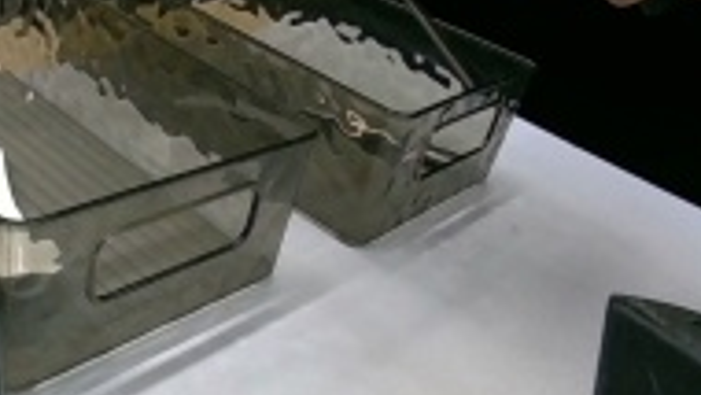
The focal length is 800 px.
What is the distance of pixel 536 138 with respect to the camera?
0.615 metres

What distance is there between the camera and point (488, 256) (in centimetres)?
45.1

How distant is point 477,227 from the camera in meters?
0.475

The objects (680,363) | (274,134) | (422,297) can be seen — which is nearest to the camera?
(680,363)

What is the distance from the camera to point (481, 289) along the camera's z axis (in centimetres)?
42.0

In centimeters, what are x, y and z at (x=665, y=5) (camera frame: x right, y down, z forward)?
(14.6, -8.9, 41.4)

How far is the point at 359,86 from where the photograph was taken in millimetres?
571

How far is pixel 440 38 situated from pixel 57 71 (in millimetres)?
237

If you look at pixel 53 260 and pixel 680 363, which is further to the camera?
pixel 53 260

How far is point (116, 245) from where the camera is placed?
0.360m

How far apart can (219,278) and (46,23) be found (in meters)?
0.203

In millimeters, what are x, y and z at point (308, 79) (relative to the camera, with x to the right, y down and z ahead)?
(-22, -57, 403)

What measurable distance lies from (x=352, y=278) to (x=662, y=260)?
0.212 meters

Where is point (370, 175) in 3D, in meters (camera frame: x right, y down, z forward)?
(0.009, -0.010, 0.401)

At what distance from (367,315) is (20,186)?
0.180 m

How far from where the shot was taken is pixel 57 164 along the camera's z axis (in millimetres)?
405

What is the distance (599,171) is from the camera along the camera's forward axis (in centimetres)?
59.4

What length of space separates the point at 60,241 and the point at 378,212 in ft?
0.643

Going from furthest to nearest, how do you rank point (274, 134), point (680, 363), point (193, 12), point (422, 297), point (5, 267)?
point (193, 12), point (422, 297), point (274, 134), point (5, 267), point (680, 363)

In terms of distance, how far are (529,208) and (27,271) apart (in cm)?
34.4

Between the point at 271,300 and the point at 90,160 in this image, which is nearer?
the point at 271,300

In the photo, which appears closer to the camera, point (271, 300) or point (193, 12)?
point (271, 300)

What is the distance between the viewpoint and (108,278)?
1.106 feet
